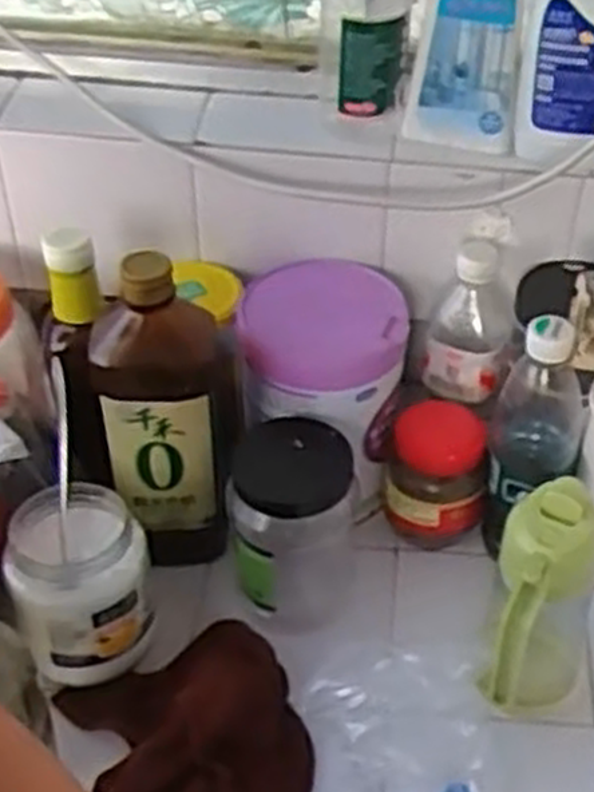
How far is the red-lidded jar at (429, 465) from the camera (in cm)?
83.1
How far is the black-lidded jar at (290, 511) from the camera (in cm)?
79.3
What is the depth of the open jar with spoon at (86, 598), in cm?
72.5
